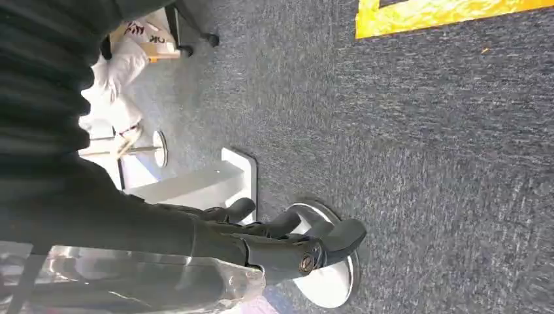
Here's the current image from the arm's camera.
Estimate how far the point at x=515, y=260 lies from the point at x=242, y=176 in the physical scene. Report lengths in meters. Tell me briefly. -> Roughly 1.017 m in a straight line.
how far away is the point at x=242, y=176 from the camera in this shot
Report lengths in meters. Tell me briefly. -> Maybe 1.332 m.
In this picture, how far from the camera is the point at x=336, y=105? Report lengths in meters. Answer in a sentence. -> I'd say 0.830 m.
How much is the distance from the point at x=539, y=58 to the point at x=379, y=171? Report lengths in meters. Tell me briefly. -> Straight line: 0.378 m.
What's the distance to the point at x=526, y=246 from the camera position? Report lengths in meters. Tell me briefly. -> Maybe 0.509 m.
please estimate depth for the point at x=515, y=260
Report lengths in meters. Answer in a sentence. -> It's 0.525 m away.
Which is nearer in depth, the point at x=379, y=171 or the point at x=539, y=58? Answer in a sentence. -> I'd say the point at x=539, y=58.
